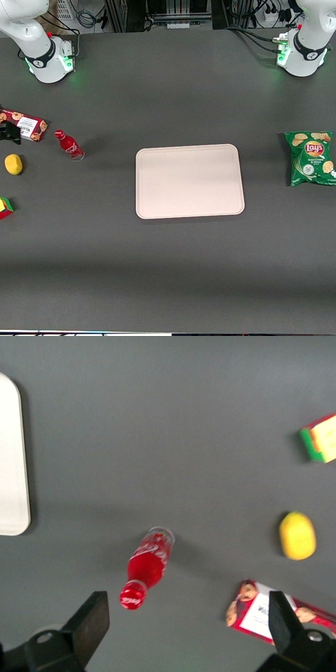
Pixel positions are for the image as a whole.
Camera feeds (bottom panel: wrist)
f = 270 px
* **the bottle @ column 147, row 566 left-right offset from the jaws:** 6.5 cm to the left
* **jaw tips to the bottle @ column 147, row 566 forward along the gripper's axis:** 20.3 cm
